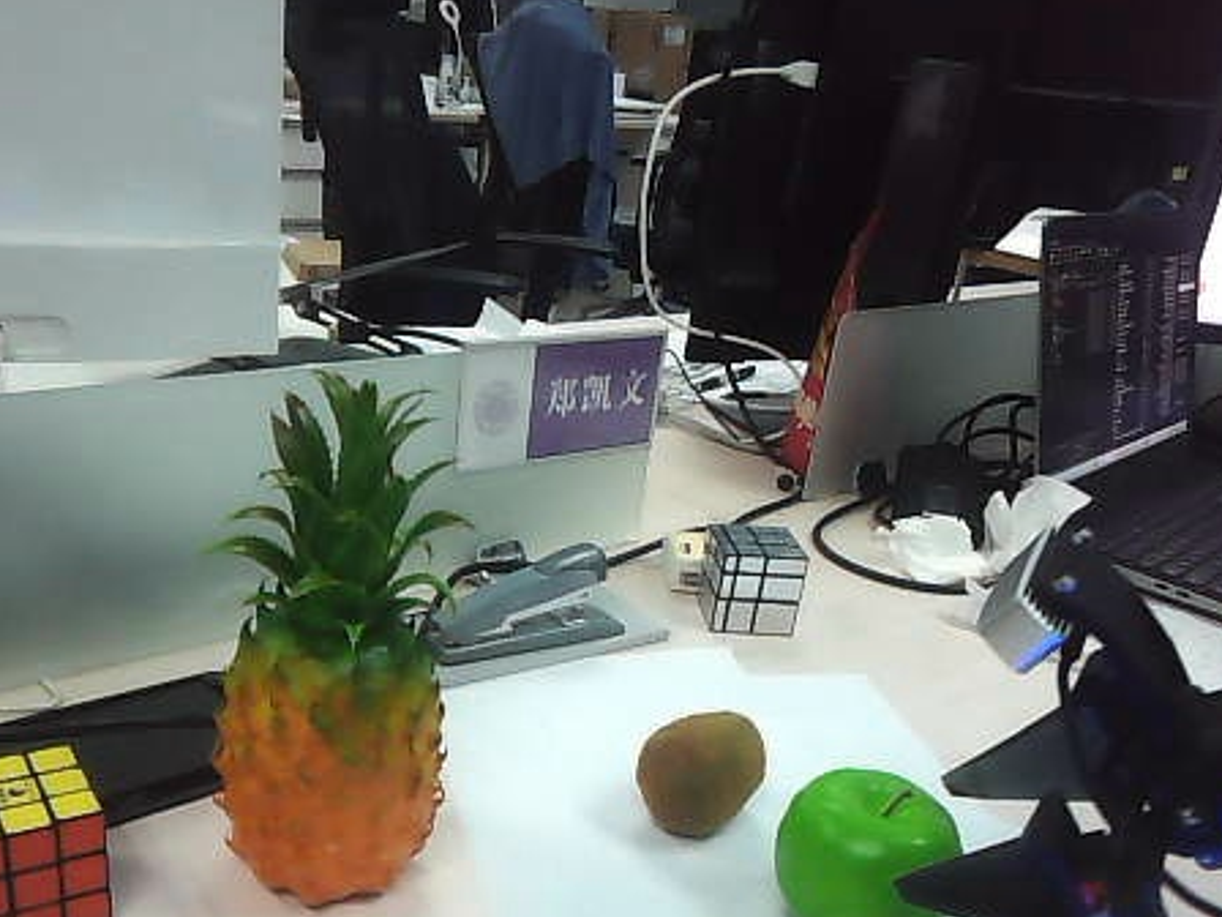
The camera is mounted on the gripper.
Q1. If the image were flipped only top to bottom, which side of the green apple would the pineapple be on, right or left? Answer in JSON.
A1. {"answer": "left"}

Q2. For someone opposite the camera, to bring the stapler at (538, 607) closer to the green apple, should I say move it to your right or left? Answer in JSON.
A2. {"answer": "left"}

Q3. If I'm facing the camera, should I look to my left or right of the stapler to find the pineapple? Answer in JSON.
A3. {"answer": "right"}

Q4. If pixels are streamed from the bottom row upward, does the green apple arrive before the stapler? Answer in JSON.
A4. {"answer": "yes"}

